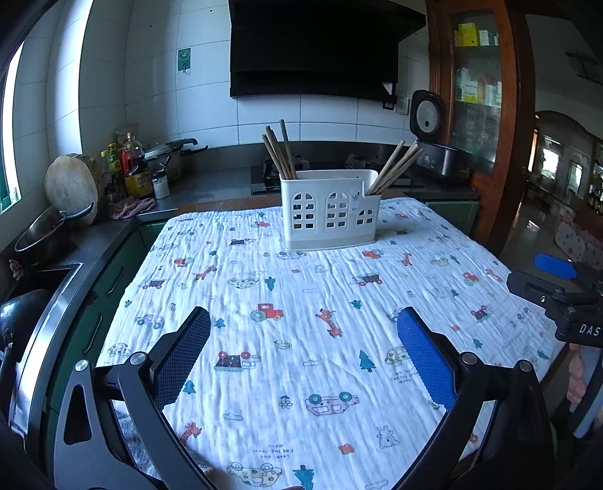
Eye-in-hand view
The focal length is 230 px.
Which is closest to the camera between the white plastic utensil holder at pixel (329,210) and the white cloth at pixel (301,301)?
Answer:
The white cloth
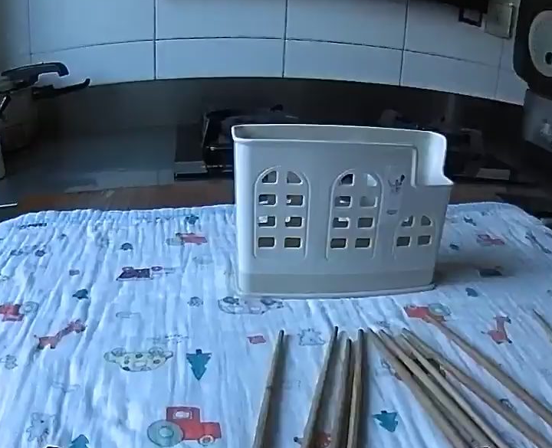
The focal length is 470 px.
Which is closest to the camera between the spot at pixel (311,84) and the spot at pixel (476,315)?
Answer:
The spot at pixel (476,315)
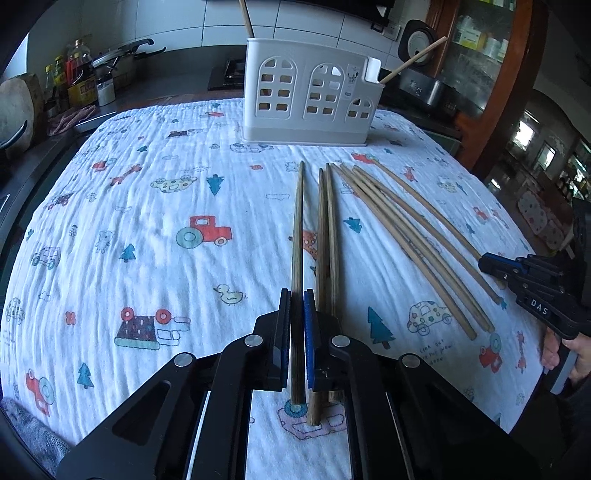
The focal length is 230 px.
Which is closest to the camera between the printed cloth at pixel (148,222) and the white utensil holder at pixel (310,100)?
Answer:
The printed cloth
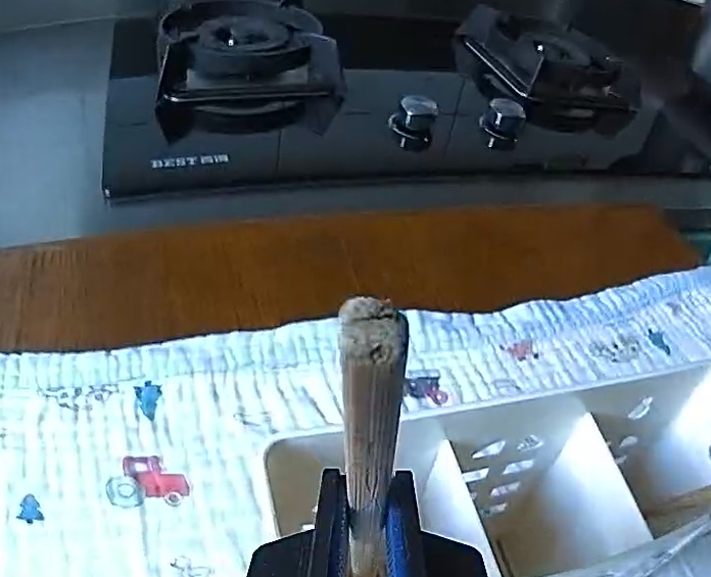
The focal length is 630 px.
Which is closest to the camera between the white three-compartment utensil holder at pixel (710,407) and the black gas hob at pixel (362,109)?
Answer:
The white three-compartment utensil holder
